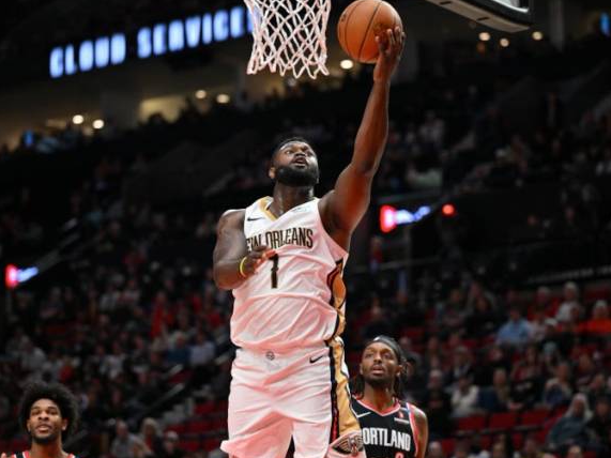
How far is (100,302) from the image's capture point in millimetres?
23643

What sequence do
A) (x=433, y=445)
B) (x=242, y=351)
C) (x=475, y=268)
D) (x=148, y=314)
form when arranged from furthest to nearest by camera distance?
(x=148, y=314) → (x=475, y=268) → (x=433, y=445) → (x=242, y=351)

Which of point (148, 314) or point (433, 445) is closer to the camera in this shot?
point (433, 445)

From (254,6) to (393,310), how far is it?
11051 mm

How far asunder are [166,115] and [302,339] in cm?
2938

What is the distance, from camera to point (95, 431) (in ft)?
57.8

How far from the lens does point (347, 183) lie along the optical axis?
621 centimetres

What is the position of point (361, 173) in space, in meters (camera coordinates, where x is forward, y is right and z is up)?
(6.15, 0.25, 0.25)

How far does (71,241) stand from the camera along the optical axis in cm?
2830

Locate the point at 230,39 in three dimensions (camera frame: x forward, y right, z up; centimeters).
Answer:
(2950, -163, 413)

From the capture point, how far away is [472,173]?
71.5ft

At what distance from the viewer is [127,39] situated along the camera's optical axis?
103 ft

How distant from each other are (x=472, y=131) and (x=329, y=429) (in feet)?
59.5

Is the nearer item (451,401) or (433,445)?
(433,445)

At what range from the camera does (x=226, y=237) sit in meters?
6.48

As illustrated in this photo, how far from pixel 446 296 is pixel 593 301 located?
2464 millimetres

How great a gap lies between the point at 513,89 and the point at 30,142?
14944 mm

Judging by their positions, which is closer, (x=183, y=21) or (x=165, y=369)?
(x=165, y=369)

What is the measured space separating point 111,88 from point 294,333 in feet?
93.6

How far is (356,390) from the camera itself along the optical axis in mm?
8414

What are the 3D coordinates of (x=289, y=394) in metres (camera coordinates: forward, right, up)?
(6.21, -0.07, -0.76)

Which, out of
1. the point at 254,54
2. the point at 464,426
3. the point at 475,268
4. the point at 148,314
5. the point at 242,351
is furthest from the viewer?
the point at 148,314

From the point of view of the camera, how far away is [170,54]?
31.0 metres
